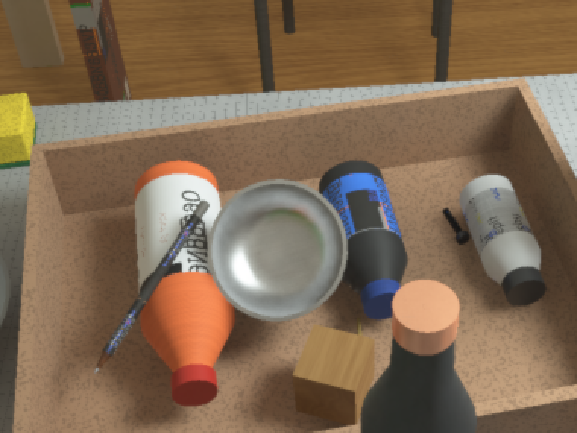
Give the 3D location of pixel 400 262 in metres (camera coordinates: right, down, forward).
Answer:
(0.081, 0.033, 0.693)

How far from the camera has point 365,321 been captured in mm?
706

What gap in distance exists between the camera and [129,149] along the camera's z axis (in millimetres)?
759

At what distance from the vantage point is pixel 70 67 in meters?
2.405

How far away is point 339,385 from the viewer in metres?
0.616

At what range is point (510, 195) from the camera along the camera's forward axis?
0.729 m

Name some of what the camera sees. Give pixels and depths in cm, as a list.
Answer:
- pen (152, 283): 65.7 cm
- bowl (277, 249): 68.8 cm
- bottle (418, 427): 46.2 cm

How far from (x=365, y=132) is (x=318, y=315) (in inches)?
6.45

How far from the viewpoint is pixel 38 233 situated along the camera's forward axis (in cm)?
68.9

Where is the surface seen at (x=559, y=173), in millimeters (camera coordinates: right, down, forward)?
(204, -32, 704)

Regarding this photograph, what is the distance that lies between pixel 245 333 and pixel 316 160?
0.558 feet

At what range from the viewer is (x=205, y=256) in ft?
2.231

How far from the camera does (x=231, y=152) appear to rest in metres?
0.777

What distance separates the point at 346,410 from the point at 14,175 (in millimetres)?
382
